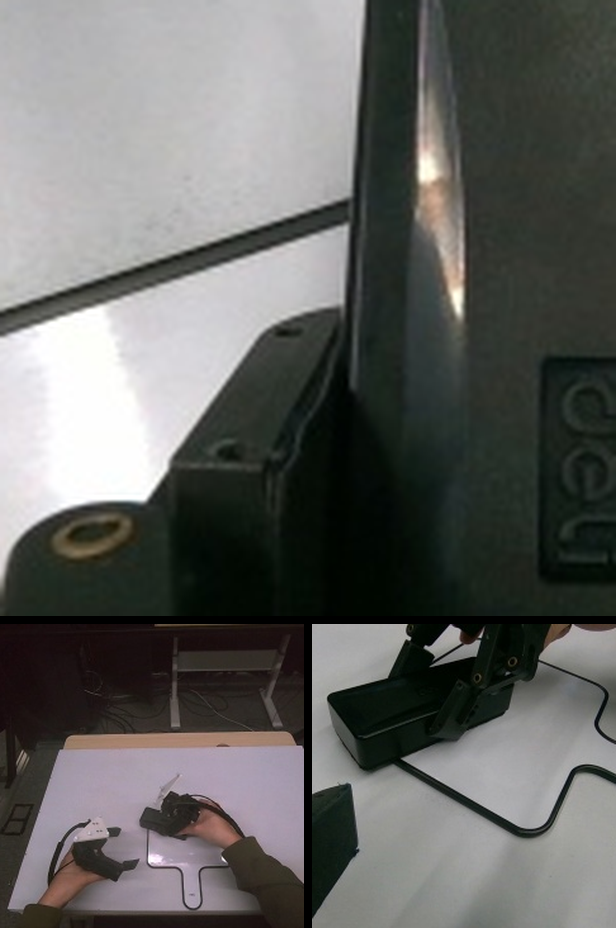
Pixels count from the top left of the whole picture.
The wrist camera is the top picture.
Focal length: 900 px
proximity winner the raised logo at 593,470 vs the spot at pixel 18,232 ... the raised logo at 593,470
which nearer the spot at pixel 2,178 or the spot at pixel 523,540 ... the spot at pixel 523,540
the spot at pixel 400,350 to the raised logo at 593,470 dist ... 20 millimeters
the spot at pixel 96,462 range from camera ... 124 millimeters
the spot at pixel 84,2 depth value ... 147 millimeters
the spot at pixel 400,350 camera range ... 80 millimeters
viewer distance to the spot at pixel 552,420 ... 75 millimeters
